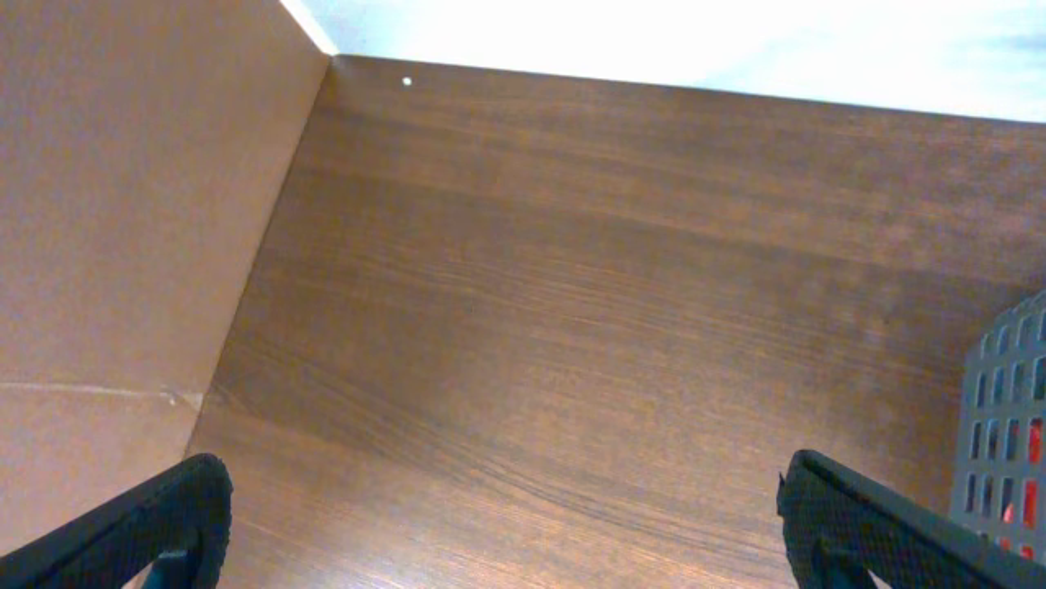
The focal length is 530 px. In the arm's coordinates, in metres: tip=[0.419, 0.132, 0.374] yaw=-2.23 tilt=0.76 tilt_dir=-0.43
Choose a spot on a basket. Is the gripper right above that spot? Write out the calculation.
Basket: pixel (1005, 427)
Going straight down, the gripper lands at: (617, 454)
Gap right in the picture ≈ 0.255 m
Gap up in the picture ≈ 0.020 m
Picture right, in the arm's axes = (cos(yaw), sin(yaw)) = (cos(-2.23), sin(-2.23)) = (-0.612, -0.790)
Picture up, in the arm's axes = (-sin(yaw), cos(yaw)) = (0.790, -0.612)
Move = gap right × picture right + gap up × picture up = 0.255 × (-0.612, -0.790) + 0.020 × (0.790, -0.612) = (-0.140, -0.214) m
Target = tip + move = (0.419, 0.132) + (-0.140, -0.214) = (0.279, -0.082) m
Distance to move = √((-0.140)² + (-0.214)²) = 0.256 m
Lined up (within 0.02 m)? 0.256 ≥ 0.02, so no
